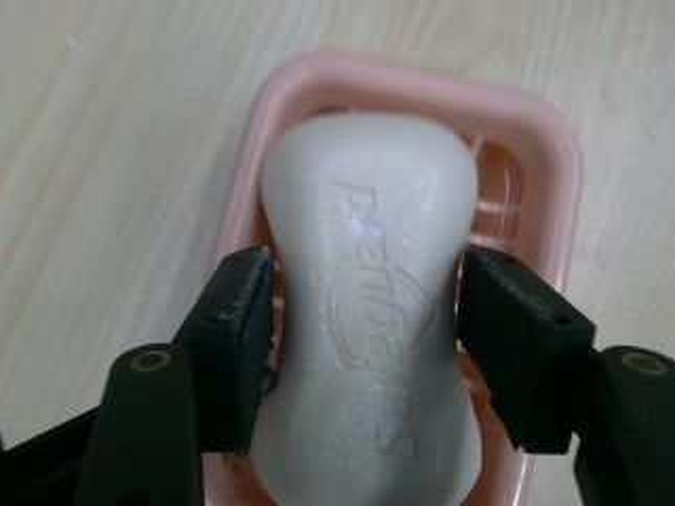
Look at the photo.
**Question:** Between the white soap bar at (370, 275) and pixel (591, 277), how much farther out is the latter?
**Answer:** 6.3 cm.

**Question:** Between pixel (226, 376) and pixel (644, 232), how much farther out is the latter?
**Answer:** 7.6 cm.

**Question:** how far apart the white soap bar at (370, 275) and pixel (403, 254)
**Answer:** 0.7 cm.

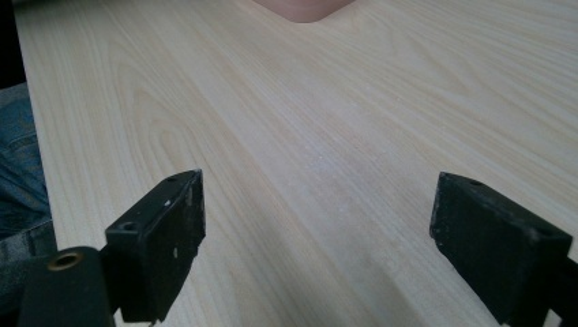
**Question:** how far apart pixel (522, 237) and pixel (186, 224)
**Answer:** 8.1 cm.

